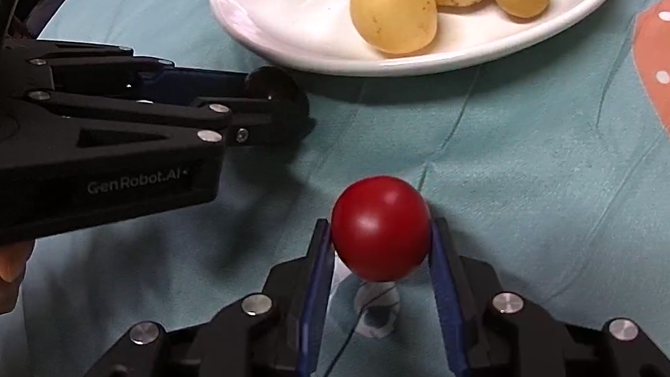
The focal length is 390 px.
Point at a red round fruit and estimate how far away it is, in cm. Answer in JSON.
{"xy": [380, 222], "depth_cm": 10.9}
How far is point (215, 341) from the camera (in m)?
0.06
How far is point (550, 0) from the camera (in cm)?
16.5
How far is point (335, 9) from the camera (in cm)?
20.0
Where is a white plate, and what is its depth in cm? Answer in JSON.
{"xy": [295, 23], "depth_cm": 20.3}
